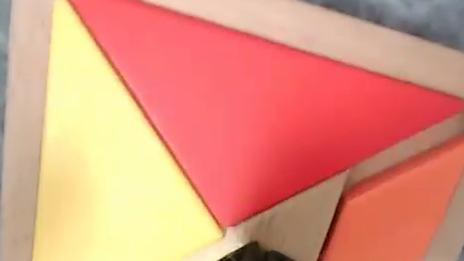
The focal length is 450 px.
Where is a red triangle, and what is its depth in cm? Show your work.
Location: (261, 118)
Opposite edges: (212, 210), (264, 39)
Span in the image = √((264 - 212)² + (210 - 39)²) = 179 px
True span ≈ 4.5 cm
Distance = focal length × true span / span in the image = 450 × 4.5 / 179 = 11.3 cm
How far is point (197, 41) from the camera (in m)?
0.10
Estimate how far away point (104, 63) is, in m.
0.11
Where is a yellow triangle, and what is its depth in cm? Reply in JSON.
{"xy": [121, 214], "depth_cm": 12.1}
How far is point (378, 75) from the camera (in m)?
0.10
